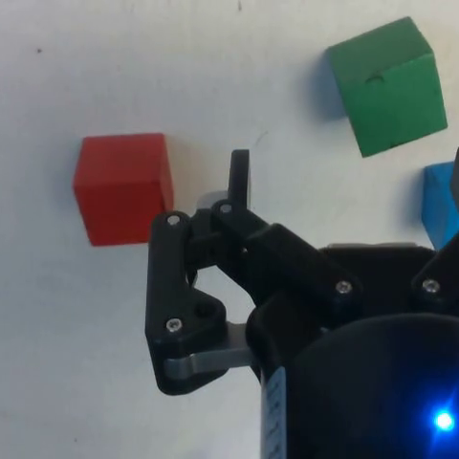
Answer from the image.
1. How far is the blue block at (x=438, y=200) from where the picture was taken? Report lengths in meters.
approximately 0.389 meters
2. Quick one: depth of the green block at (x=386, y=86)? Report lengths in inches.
approximately 12.1 inches
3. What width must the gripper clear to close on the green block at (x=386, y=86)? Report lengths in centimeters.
approximately 5.1 centimeters
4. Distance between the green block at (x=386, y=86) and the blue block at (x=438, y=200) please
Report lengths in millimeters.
approximately 110 millimeters
